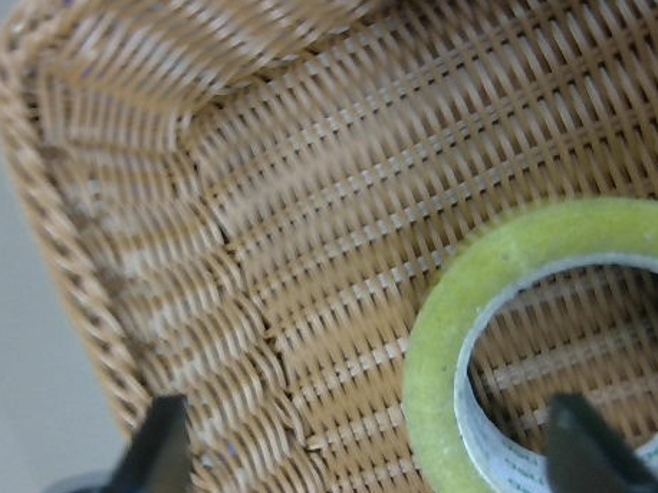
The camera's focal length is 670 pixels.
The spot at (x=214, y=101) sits 26 centimetres from the camera.
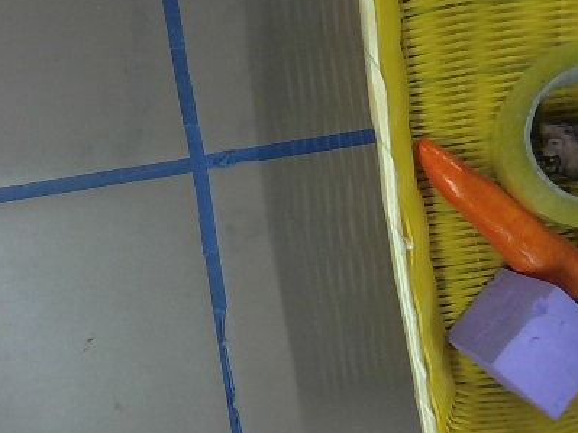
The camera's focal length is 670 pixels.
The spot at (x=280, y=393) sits 47 centimetres from the camera.
